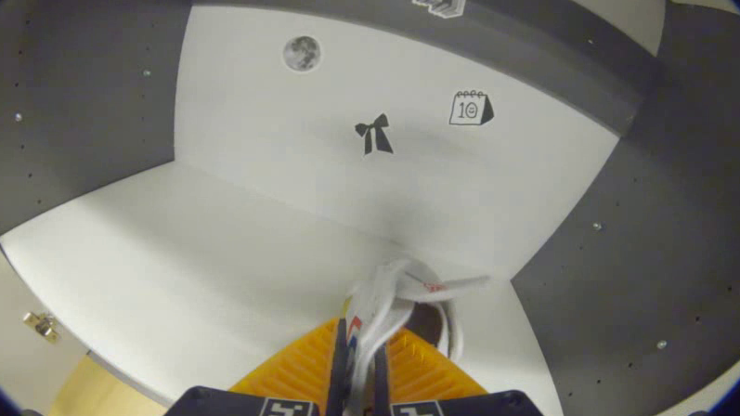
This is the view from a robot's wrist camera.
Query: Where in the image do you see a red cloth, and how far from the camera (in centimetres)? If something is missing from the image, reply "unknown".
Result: unknown
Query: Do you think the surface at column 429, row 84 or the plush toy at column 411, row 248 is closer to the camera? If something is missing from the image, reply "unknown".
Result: unknown
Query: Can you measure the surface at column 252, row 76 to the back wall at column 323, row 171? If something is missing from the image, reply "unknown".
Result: about 14.5 centimetres
